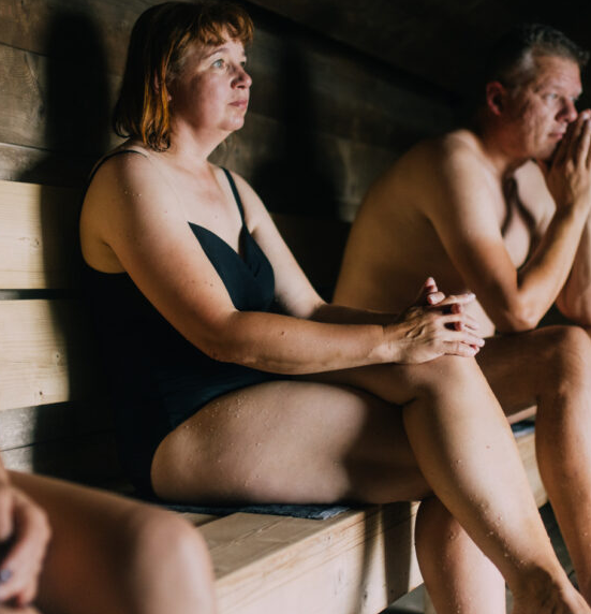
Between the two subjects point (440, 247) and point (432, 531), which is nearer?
point (432, 531)

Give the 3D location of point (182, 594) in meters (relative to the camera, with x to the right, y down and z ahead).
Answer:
(-0.08, 0.20, 0.58)

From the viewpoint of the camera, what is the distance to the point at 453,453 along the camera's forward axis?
1.06 meters

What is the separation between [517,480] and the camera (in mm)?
1077

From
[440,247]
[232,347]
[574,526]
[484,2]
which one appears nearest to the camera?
[232,347]

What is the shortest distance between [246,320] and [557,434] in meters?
0.58

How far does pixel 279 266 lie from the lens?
147 centimetres

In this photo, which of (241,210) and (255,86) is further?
(255,86)

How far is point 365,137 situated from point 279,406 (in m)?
1.32

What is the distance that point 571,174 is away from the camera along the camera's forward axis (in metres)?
1.68

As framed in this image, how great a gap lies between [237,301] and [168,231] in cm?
23

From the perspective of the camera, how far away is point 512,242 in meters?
1.85

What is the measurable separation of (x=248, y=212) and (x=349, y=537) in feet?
1.95

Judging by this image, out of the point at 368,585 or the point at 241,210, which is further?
the point at 241,210

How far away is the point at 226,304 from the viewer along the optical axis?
1091 millimetres

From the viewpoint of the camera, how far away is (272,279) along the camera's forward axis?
1411 mm

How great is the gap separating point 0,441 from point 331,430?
55 centimetres

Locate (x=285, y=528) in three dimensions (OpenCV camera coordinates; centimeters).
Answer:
(-1, 28, 106)

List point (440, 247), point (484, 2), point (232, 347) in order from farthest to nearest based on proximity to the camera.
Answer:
point (484, 2)
point (440, 247)
point (232, 347)

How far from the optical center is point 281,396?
1.15m

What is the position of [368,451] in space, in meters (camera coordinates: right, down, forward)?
(0.10, 0.20, 1.16)

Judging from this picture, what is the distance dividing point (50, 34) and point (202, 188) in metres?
0.37

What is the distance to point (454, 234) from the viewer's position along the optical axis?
5.16ft
